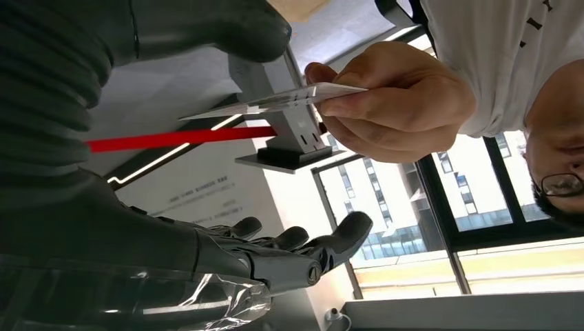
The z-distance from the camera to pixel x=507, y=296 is 294 cm.
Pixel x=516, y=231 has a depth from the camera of 328 cm.
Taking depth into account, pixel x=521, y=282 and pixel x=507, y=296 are 73 cm apart.
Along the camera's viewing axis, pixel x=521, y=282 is 344 cm out.
